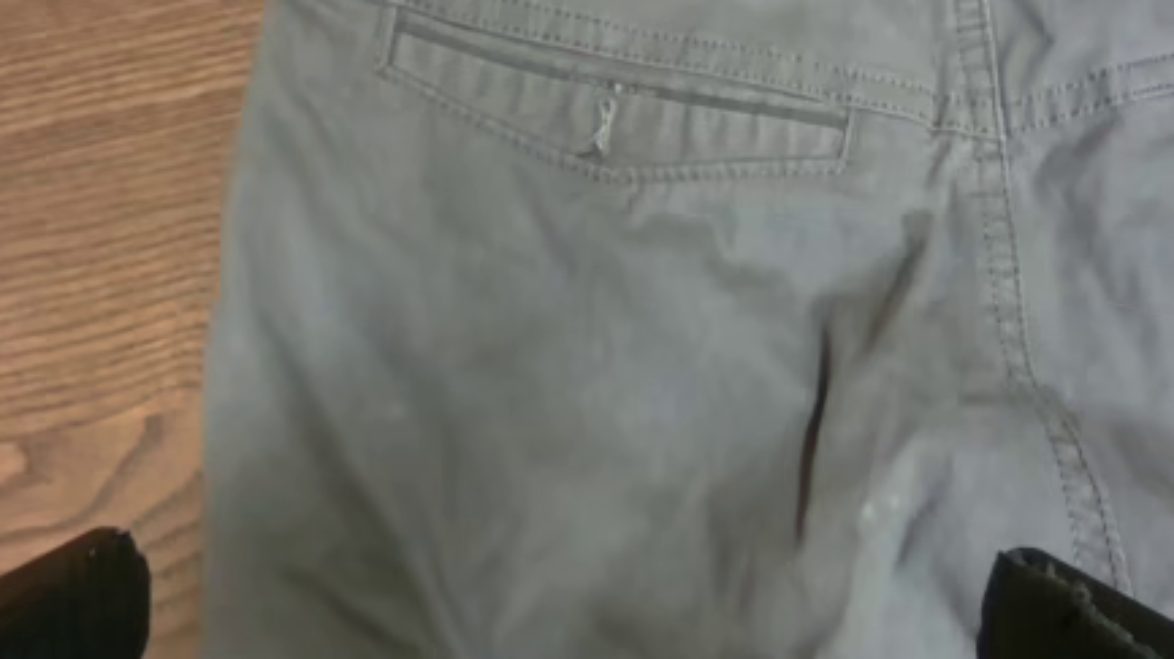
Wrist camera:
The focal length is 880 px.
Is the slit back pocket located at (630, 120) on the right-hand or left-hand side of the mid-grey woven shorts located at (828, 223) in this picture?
left
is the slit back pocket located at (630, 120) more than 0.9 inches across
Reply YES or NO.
YES.
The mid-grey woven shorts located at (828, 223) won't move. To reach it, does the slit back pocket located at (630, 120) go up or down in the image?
down
